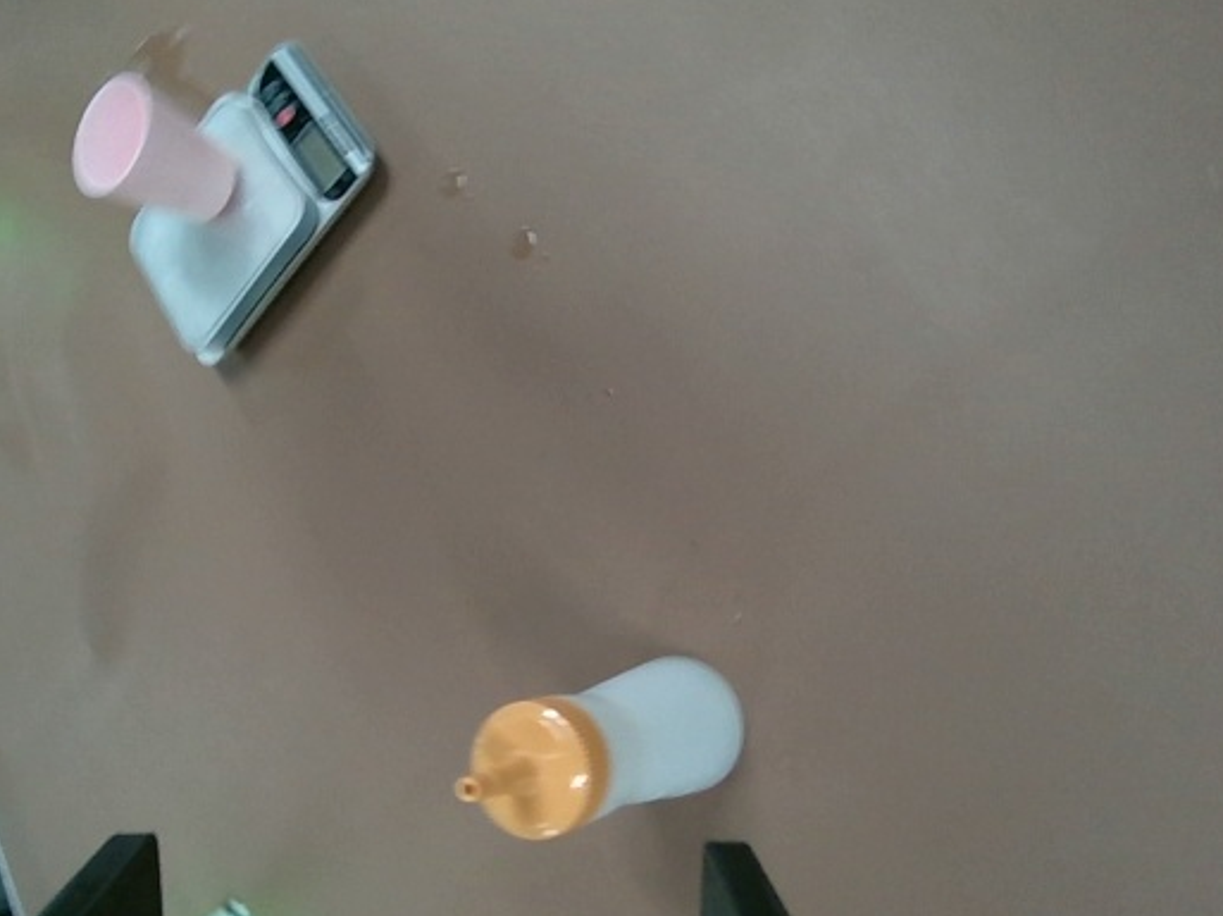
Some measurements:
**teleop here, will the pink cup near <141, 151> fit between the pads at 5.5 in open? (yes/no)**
Yes.

